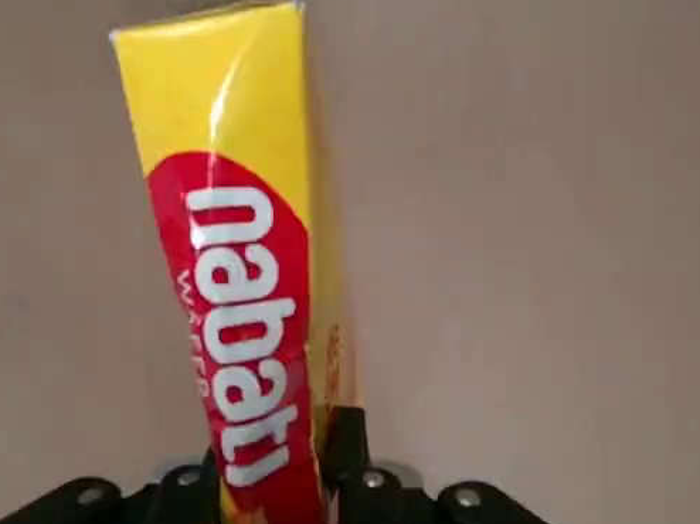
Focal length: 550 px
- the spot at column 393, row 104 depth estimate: 37.9 cm
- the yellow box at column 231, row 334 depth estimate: 10.4 cm
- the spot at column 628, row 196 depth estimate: 38.5 cm
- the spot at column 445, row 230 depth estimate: 39.3 cm
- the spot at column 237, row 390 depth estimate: 10.5 cm
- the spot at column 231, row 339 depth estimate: 10.4 cm
